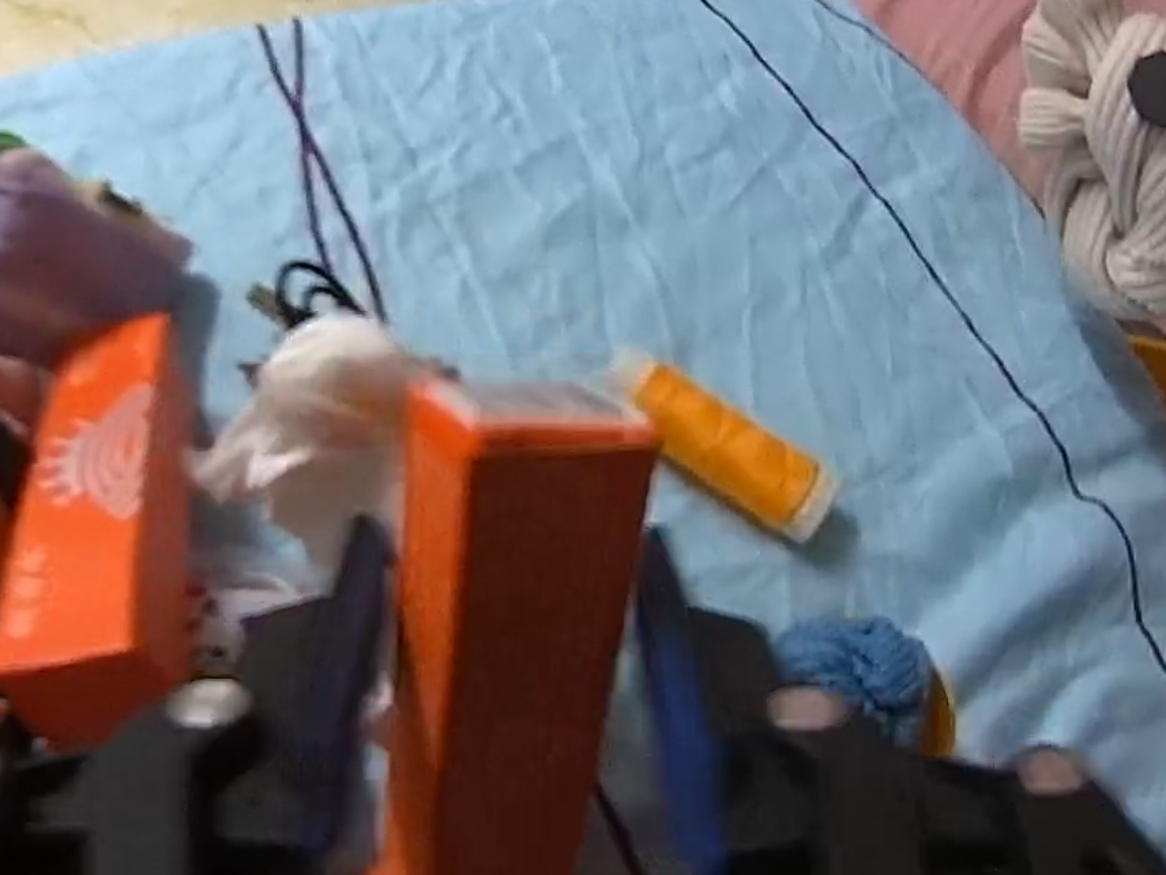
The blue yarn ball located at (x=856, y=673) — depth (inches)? around 5.0 in
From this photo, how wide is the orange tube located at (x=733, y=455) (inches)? around 0.8 in
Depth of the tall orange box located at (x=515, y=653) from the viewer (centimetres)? around 9.5 cm
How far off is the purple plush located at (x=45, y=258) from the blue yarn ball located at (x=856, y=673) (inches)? around 6.8 in
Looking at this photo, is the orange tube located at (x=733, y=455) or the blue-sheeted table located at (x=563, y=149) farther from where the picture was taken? the blue-sheeted table
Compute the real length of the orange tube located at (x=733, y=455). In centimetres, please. around 5.8 cm
